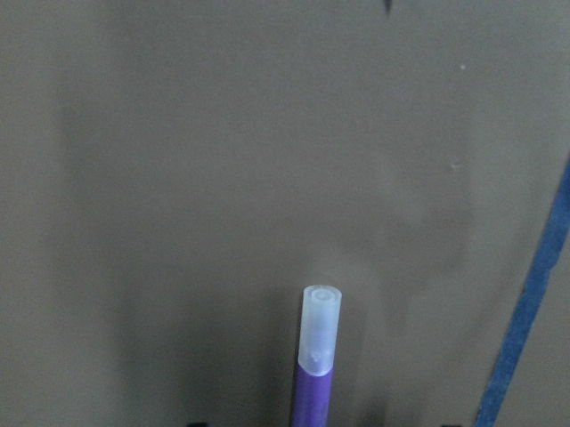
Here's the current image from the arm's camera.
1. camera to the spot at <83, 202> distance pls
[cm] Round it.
About 16 centimetres.
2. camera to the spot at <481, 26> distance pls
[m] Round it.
About 0.14 metres.
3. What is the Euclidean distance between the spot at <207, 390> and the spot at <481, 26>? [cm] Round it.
About 18 centimetres.
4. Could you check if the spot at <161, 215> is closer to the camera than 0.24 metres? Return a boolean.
True
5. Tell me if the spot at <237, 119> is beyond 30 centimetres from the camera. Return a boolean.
False
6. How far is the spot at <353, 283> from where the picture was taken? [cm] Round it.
About 17 centimetres.
